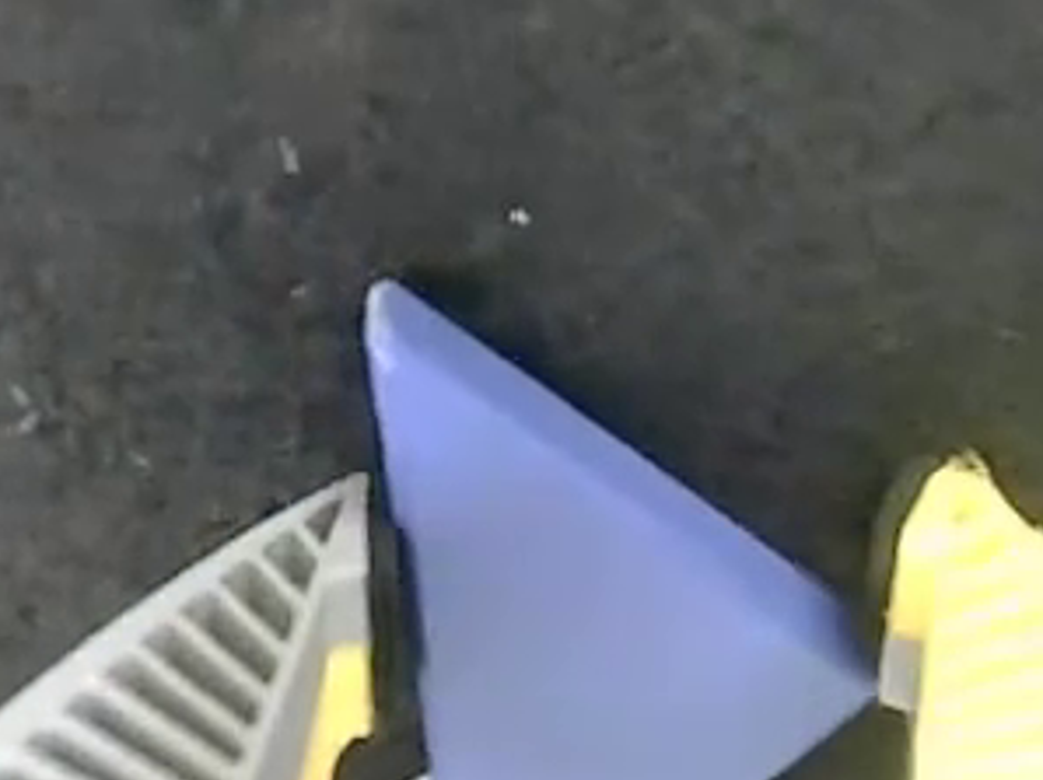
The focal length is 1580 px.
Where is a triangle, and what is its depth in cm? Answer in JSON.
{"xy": [628, 662], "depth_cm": 12.4}
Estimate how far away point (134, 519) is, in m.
0.13
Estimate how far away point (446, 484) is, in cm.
11.9
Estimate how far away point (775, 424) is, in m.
0.12
